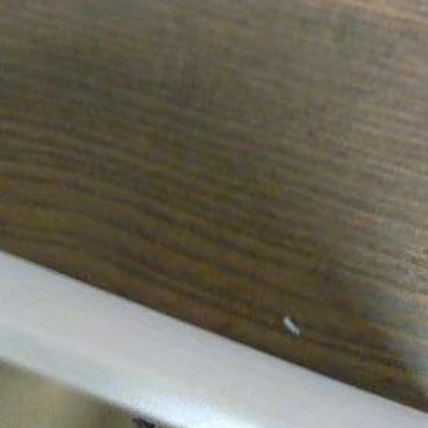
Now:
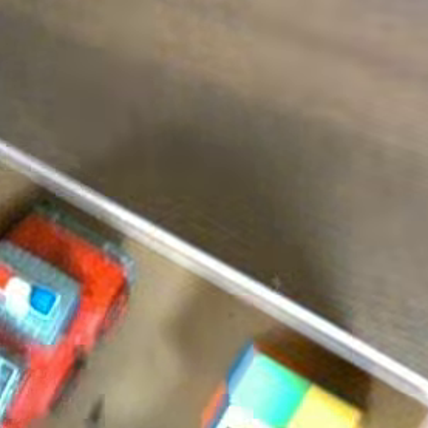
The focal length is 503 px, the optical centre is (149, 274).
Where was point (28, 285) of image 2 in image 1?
out of view
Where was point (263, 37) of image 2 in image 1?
out of view
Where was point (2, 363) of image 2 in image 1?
out of view
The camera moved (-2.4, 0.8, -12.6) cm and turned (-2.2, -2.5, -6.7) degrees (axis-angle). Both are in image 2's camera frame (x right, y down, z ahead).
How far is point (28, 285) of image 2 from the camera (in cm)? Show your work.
In image 1: out of view, so can't triangulate
Depth by eye ≈ 20.3 cm
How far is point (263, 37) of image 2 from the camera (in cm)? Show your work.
In image 1: out of view, so can't triangulate
Depth by eye ≈ 26.0 cm
